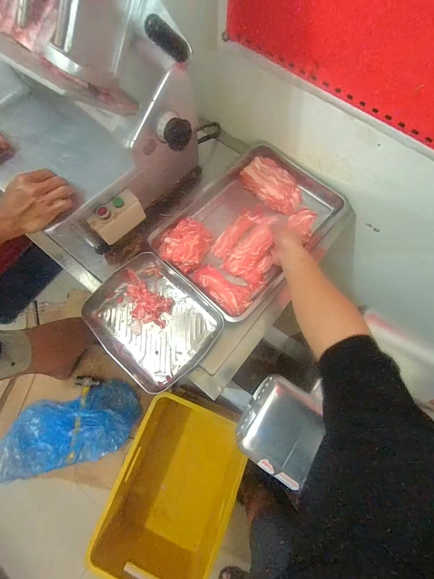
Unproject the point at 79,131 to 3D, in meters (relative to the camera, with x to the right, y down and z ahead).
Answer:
(-0.300, -0.344, 0.551)

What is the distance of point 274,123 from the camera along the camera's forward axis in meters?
0.712

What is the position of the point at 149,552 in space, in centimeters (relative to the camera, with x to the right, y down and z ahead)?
(-22.5, 88.3, 85.0)

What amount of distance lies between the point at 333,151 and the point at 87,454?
1.567 meters

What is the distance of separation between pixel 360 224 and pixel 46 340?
4.515 feet

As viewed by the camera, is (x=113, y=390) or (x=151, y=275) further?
(x=113, y=390)

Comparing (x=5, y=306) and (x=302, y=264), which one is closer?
(x=302, y=264)

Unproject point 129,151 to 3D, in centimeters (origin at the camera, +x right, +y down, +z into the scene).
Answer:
(-18.9, -29.9, 55.1)

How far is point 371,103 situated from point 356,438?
630 mm

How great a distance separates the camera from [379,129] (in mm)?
552

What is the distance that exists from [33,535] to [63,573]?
21.5cm

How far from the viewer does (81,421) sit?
1231mm

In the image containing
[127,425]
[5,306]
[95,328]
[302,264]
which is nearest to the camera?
[302,264]

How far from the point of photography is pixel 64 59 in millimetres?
328

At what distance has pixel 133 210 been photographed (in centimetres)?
60.9

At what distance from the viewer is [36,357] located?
3.734 feet

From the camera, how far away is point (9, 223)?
454 millimetres

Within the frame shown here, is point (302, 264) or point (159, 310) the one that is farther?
point (159, 310)

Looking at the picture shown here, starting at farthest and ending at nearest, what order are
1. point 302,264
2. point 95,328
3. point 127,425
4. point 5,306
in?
1. point 5,306
2. point 127,425
3. point 95,328
4. point 302,264

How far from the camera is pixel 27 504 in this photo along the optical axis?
3.912 ft

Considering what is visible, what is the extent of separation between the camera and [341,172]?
2.301 ft

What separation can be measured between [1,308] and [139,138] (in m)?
1.347

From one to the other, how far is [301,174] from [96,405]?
53.19 inches
